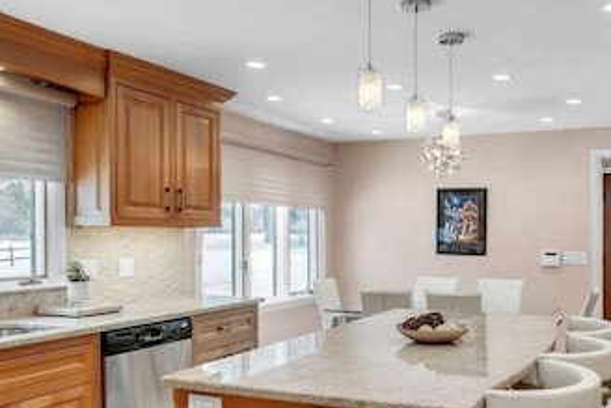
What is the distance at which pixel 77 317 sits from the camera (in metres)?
3.51

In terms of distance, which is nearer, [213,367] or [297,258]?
[213,367]

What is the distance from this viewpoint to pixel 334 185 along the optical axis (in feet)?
23.4

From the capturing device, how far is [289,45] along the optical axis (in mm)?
3628

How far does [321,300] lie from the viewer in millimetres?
5123

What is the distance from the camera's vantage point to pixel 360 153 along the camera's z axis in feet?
22.9

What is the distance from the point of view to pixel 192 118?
4.46 m

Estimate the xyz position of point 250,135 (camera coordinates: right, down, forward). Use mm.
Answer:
(-446, -572, 5624)

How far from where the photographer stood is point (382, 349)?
256 centimetres

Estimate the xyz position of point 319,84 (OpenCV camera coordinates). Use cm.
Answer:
(11, -81, 451)

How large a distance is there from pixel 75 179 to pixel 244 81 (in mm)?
1254

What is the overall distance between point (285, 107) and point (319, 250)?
2.11 m

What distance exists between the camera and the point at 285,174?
6.23 meters

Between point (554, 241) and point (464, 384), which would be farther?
point (554, 241)

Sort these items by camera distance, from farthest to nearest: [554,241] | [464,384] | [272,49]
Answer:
[554,241] → [272,49] → [464,384]

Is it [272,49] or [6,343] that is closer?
[6,343]

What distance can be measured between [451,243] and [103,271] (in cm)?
357

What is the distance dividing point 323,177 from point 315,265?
929 mm

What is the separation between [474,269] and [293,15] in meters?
3.97

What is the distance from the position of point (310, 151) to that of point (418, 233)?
4.55 ft

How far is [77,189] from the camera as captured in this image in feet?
12.9

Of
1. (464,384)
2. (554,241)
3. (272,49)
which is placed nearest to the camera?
(464,384)

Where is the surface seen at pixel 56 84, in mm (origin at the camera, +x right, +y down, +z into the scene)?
(-1296, -619, 3642)
